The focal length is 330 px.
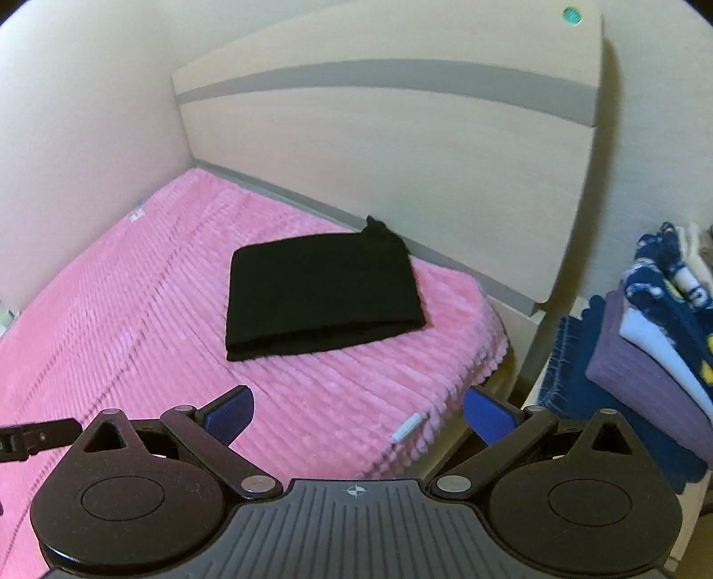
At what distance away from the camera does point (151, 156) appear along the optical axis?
1.126m

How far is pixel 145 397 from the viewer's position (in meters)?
0.576

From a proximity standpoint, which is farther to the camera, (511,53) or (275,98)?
(275,98)

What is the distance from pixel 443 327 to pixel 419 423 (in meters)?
0.167

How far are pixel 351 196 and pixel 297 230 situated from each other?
0.158 metres

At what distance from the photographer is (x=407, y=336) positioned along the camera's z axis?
543 millimetres

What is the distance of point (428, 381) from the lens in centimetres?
49.4

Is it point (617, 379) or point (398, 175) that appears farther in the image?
point (398, 175)

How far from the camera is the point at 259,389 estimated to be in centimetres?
52.4

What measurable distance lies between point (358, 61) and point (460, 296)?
0.454 metres

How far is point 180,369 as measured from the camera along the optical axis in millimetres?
594

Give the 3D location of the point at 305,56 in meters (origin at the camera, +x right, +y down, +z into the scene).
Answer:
(-0.094, -0.511, 0.516)

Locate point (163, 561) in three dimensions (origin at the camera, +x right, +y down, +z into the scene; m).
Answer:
(-0.031, 0.041, 0.037)

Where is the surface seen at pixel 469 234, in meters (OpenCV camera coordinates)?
(0.198, -0.137, 0.540)

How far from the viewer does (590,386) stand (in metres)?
0.367

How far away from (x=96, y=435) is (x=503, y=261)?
1.859 ft

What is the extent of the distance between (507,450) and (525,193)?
446 mm

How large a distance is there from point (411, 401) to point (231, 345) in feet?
1.022

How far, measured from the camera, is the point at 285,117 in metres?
0.685

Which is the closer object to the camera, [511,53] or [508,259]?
[511,53]

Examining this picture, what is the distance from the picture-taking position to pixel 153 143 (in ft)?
3.610
